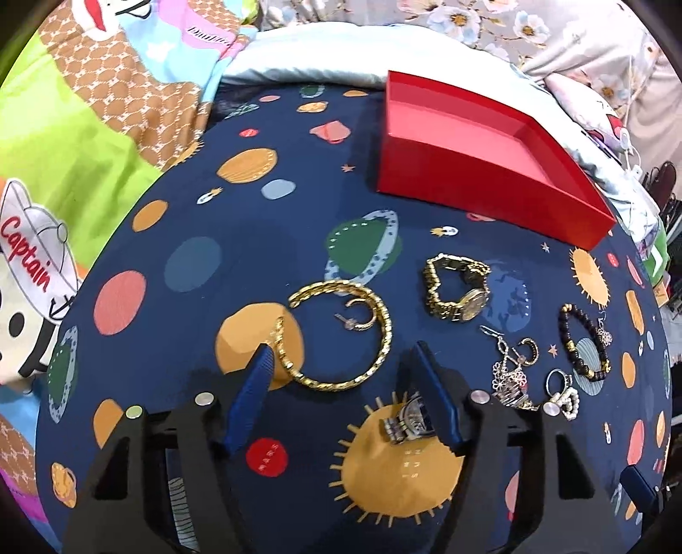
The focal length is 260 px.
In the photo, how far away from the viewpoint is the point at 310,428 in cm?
10.5

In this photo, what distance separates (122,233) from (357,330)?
7.85 inches

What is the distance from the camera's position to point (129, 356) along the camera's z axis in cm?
11.0

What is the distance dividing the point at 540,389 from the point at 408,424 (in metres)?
0.095

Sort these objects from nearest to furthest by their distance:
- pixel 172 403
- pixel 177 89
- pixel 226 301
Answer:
pixel 172 403 → pixel 226 301 → pixel 177 89

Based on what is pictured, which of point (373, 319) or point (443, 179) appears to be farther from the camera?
point (443, 179)

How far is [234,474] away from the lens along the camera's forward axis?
88 mm

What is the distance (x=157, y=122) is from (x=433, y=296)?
0.380 meters

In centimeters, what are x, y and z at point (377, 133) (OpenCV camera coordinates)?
(3.8, -15.2, 24.6)

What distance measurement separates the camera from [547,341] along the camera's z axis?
0.439 feet

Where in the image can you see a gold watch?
[460, 294]

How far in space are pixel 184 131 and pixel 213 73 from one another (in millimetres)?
156

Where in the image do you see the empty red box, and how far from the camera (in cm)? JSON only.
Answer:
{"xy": [490, 141], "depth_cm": 27.6}

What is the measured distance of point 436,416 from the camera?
75mm

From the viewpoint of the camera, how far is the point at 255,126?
24.9 centimetres

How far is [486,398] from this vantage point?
6.8cm

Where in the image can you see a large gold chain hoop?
(384, 323)

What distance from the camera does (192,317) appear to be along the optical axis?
12.8 cm

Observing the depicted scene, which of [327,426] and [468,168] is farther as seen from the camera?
[468,168]

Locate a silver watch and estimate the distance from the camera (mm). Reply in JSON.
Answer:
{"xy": [407, 420], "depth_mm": 105}

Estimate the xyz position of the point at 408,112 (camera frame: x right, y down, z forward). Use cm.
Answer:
(8.8, -21.8, 28.9)
